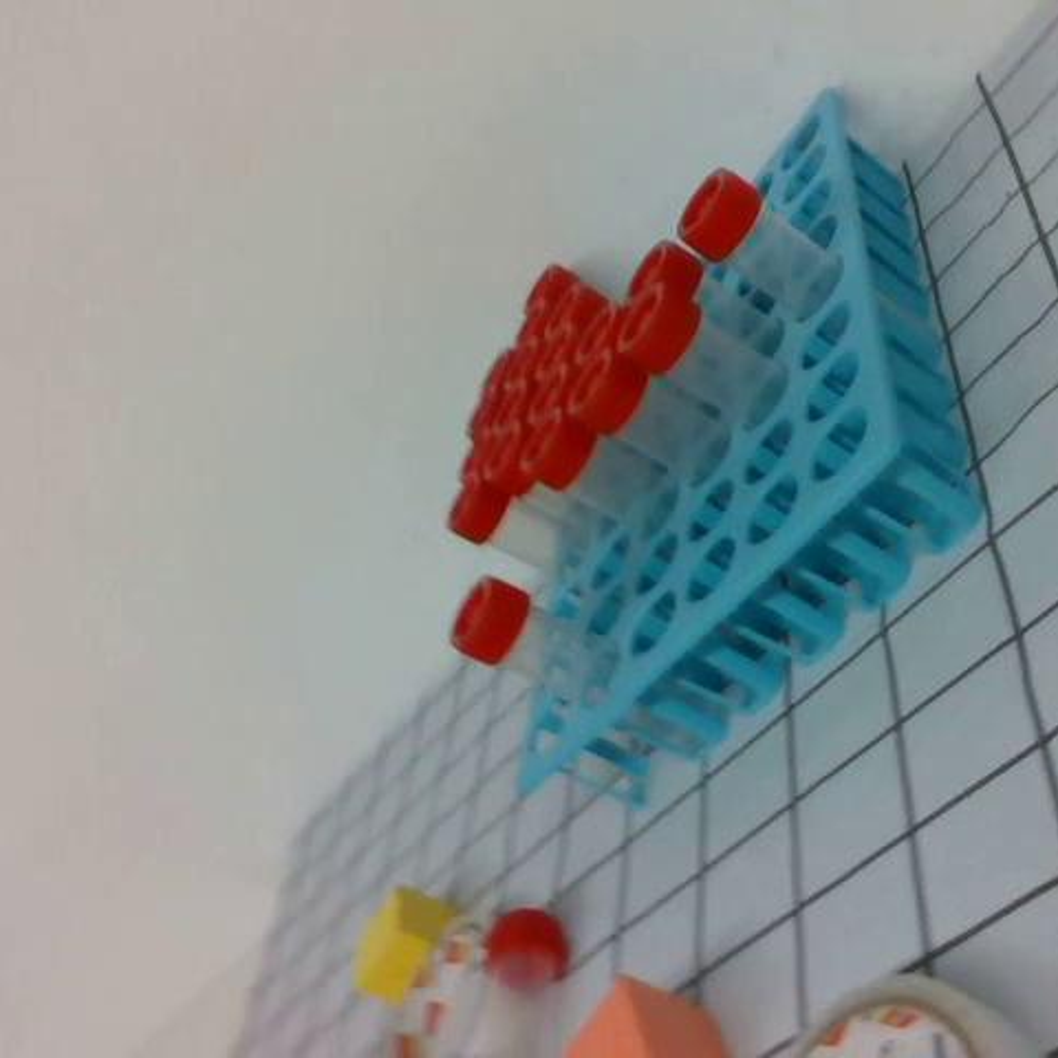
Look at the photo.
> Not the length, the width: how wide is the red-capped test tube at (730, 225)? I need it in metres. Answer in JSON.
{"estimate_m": 0.023}
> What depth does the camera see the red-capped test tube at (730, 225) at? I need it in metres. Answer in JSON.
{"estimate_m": 0.442}
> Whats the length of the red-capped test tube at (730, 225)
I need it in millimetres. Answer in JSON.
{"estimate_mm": 58}
